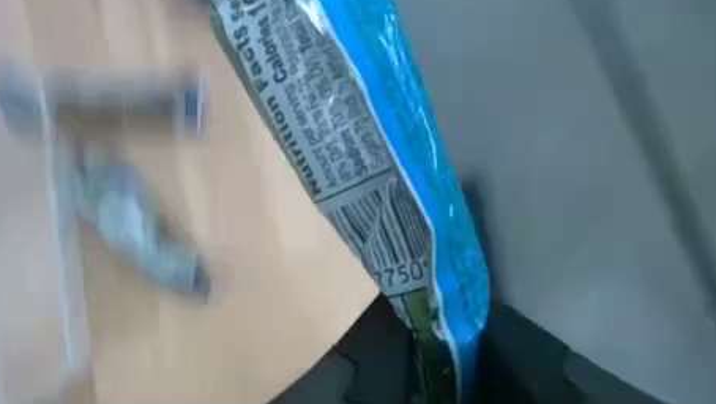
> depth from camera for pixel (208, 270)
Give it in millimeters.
370
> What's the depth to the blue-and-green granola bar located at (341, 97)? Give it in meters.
0.079
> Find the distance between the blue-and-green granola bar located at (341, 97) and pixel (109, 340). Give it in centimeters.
32.7
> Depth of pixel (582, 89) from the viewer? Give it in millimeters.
1572
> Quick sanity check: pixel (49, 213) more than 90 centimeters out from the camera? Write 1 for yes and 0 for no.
0
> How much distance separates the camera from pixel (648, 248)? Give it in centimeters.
147.8
